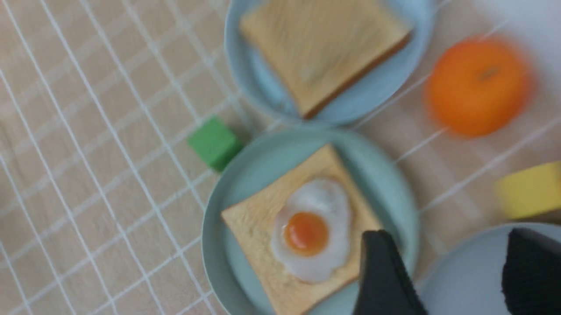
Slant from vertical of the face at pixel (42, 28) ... 90°
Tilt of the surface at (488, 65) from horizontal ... 2°
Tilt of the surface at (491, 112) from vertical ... 43°
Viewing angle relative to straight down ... 15°
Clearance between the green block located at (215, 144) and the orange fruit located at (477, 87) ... 16.4 cm
